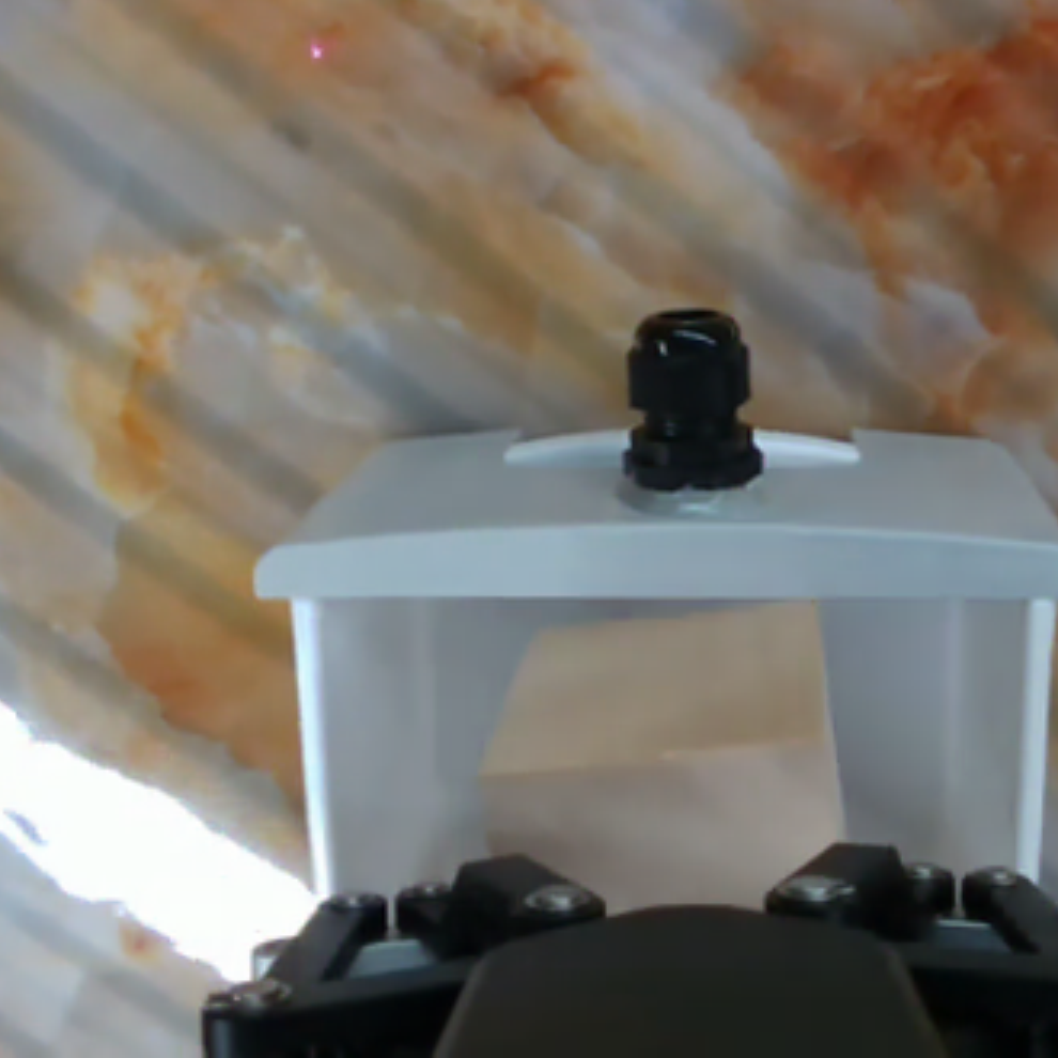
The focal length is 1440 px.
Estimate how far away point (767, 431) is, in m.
0.377
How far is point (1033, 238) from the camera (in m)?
0.359
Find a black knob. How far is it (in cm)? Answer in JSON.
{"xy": [694, 450], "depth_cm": 29.5}
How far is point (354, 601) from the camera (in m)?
0.323
